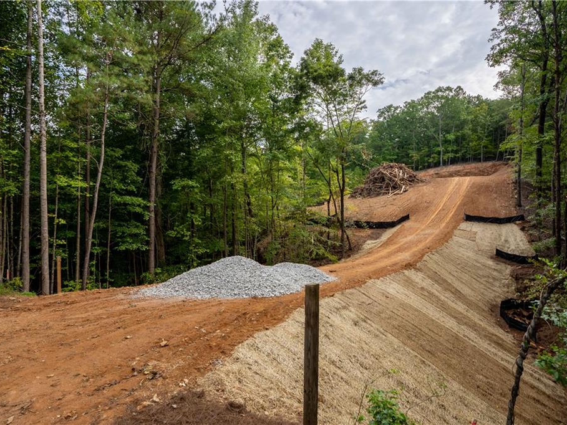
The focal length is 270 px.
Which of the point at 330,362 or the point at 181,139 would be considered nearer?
the point at 330,362

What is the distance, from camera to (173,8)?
1093 cm

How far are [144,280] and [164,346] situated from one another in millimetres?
9325

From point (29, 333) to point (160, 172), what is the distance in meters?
10.3

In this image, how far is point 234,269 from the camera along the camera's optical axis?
26.0 ft

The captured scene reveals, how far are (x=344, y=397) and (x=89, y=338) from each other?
4.37 metres

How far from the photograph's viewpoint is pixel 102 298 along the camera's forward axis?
22.7ft

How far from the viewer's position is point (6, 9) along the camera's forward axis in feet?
31.4

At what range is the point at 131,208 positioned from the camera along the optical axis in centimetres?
1238

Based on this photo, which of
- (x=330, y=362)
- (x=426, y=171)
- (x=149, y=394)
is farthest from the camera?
(x=426, y=171)

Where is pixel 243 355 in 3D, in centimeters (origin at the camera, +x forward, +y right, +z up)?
(416, -63, -222)

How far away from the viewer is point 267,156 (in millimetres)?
13614

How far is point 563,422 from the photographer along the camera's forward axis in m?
6.08

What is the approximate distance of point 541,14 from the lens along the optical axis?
987 centimetres

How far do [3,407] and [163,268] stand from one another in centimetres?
1158

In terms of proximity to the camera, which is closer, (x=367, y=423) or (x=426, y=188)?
(x=367, y=423)

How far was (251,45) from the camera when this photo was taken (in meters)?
13.9

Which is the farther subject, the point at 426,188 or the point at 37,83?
the point at 426,188

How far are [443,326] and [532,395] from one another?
83.8 inches

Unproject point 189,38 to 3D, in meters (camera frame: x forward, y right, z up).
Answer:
(11.58, -4.12, 7.58)

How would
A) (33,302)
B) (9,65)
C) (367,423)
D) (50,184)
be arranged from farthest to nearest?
(50,184) → (9,65) → (33,302) → (367,423)

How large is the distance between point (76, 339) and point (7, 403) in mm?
1490

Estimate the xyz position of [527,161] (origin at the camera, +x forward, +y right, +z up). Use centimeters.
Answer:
(1660, 1460, 305)
